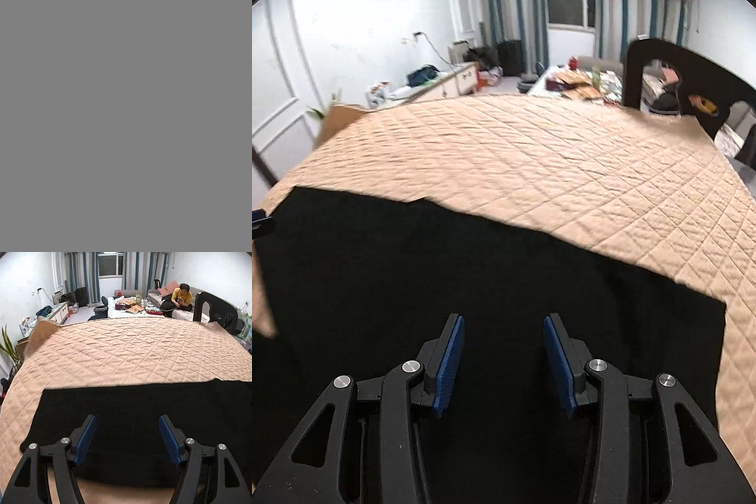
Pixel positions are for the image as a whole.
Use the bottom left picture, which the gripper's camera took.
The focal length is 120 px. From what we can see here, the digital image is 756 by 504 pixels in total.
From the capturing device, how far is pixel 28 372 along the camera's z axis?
21.9 cm

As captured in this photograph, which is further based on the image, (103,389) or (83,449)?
(103,389)

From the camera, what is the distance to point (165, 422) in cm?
9.6

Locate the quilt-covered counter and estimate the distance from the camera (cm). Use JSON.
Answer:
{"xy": [138, 352], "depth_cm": 26.0}

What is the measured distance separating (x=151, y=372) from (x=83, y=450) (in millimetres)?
183

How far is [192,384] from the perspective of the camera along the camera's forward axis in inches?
8.12

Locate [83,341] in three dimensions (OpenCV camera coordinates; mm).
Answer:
(-111, -95, 288)

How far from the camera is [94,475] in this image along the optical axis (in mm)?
107

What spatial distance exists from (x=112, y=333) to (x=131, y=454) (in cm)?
29.1

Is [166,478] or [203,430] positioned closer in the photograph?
[166,478]

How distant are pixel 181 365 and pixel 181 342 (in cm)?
10.1

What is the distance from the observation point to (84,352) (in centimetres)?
25.9

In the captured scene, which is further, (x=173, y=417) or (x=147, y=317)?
(x=147, y=317)

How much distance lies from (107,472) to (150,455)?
59 mm

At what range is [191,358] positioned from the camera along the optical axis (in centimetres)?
25.9

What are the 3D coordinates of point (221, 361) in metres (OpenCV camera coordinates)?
(0.275, -0.052, 0.265)

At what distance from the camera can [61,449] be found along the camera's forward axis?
0.059 metres

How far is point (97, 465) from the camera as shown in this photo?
117mm
